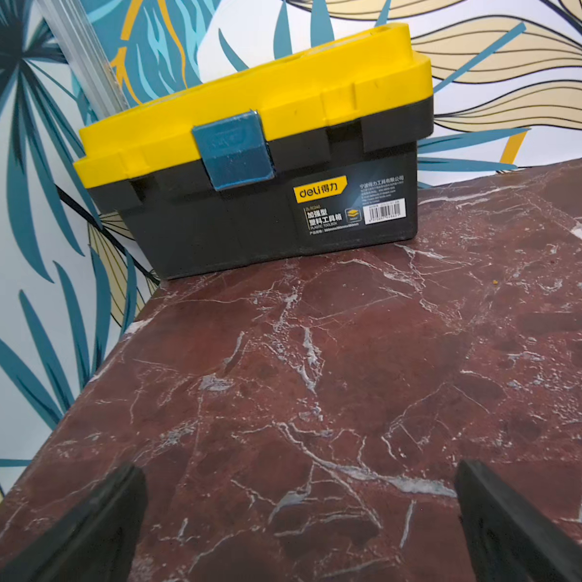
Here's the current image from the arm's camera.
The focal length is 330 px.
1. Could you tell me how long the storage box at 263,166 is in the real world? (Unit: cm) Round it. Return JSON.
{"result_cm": 33}
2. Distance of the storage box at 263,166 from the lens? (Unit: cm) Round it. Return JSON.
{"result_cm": 31}
